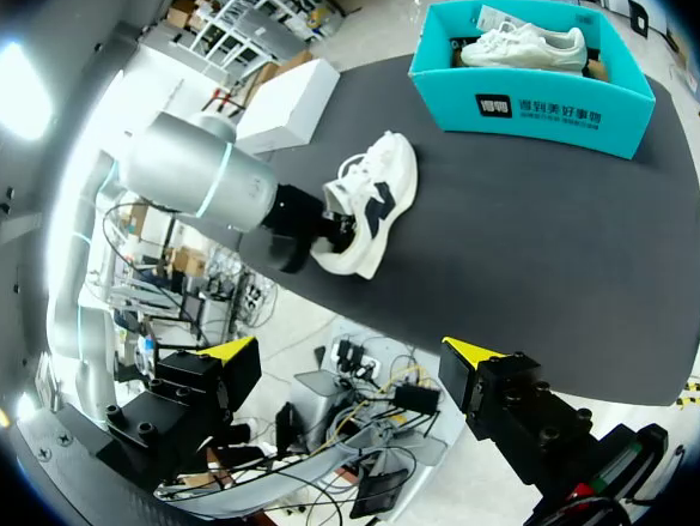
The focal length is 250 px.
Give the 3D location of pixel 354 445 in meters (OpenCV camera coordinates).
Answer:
(0.019, 0.783, 0.886)

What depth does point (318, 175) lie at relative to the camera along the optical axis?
612 millimetres

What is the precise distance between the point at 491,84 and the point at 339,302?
18.55 inches

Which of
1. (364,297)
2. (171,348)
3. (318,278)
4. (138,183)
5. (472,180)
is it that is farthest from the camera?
(171,348)

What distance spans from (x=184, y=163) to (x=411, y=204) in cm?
36.7

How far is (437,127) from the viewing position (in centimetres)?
44.0

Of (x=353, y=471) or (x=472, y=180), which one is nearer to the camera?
(x=472, y=180)

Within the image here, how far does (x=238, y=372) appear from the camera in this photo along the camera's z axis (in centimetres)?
8.9

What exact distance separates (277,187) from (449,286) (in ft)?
0.965

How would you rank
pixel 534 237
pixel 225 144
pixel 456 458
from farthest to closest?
pixel 456 458, pixel 534 237, pixel 225 144

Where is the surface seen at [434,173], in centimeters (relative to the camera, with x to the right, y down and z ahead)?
(15.6, -16.4, 42.8)

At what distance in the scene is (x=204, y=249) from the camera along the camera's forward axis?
2.673 metres

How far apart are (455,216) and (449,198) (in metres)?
0.036

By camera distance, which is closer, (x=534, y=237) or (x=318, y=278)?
(x=534, y=237)

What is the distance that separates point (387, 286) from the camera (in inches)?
17.59

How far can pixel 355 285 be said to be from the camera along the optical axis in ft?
1.591

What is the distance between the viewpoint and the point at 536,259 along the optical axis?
1.000ft

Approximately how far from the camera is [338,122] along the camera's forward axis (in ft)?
2.020

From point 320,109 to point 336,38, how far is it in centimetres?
291.7

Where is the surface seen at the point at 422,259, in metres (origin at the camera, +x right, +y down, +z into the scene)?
(0.123, -0.006, 0.417)

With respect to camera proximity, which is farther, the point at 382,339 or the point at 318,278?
the point at 382,339

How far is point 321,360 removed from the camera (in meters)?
1.427

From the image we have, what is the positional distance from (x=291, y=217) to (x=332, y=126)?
1.430 ft
